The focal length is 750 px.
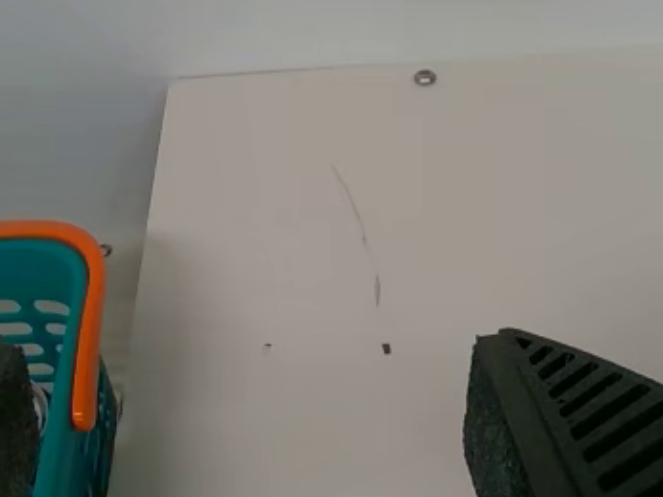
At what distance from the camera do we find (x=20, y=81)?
0.499m

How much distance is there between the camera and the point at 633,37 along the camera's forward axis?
1.633ft

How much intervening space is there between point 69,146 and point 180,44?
0.405 ft

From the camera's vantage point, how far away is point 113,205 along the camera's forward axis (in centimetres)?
58.7

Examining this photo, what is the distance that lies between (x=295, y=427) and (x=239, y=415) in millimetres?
27

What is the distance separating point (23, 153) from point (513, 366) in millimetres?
512

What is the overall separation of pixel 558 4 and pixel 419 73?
3.72 inches

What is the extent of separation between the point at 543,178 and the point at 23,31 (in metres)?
0.334

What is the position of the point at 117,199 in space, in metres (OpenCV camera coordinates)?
(-0.169, -0.038, 0.583)

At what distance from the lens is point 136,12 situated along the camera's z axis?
0.468 metres

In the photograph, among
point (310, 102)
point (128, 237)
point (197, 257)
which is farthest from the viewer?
point (128, 237)

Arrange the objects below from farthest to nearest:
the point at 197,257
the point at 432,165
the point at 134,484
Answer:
the point at 432,165
the point at 197,257
the point at 134,484

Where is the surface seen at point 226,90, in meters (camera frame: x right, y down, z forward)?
(-0.069, -0.103, 0.493)

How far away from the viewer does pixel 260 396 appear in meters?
0.348

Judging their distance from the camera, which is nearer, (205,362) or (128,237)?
(205,362)

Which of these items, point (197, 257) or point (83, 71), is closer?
point (197, 257)

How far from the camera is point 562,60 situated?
496 mm

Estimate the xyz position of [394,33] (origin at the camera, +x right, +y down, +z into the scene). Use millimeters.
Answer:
(40, -137, 487)

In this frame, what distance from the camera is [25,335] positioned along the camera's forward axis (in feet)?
1.347

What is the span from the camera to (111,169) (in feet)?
1.836

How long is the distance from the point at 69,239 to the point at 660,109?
13.79 inches

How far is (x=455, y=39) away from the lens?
0.493 meters
